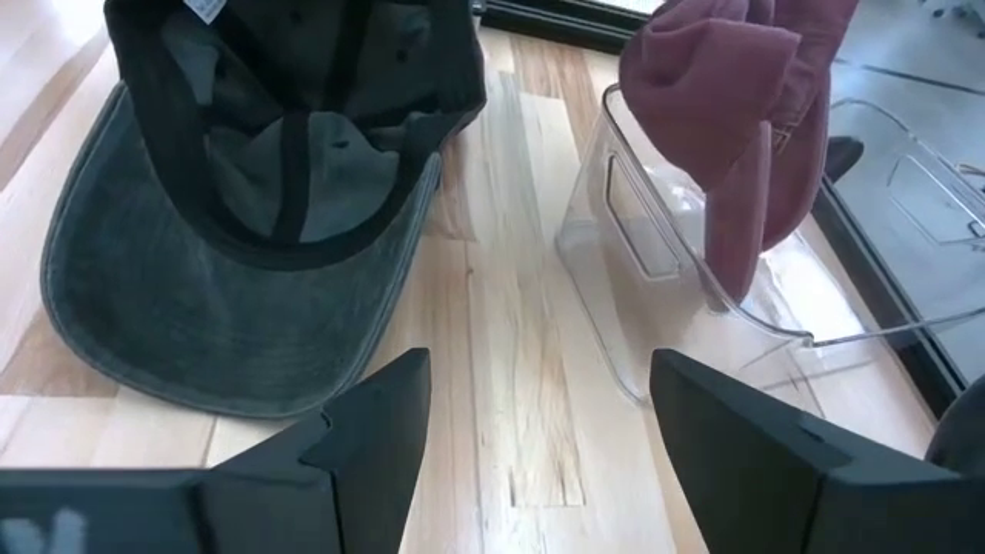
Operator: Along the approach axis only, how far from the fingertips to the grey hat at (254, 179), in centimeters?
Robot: 18.9 cm ahead.
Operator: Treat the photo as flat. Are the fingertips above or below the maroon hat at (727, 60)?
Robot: The fingertips appear below the maroon hat at (727, 60) in the photo.
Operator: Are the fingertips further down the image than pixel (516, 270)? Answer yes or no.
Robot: Yes.
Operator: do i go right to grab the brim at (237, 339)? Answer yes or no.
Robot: no
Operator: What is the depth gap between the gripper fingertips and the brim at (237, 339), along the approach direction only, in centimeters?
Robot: Roughly 11.5 cm ahead of the tips.
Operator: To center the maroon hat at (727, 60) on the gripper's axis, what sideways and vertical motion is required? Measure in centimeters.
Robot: The gripper should go 8.0 cm right and 6.8 cm up.
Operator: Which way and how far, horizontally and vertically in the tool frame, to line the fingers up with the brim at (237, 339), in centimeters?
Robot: The in-plane displacement from the gripper axis to the brim at (237, 339) amounts to 13.2 cm left and 5.4 cm down.
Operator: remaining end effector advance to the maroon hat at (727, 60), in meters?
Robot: I'd say 0.115 m.
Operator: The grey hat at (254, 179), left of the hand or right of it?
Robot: Should be left.
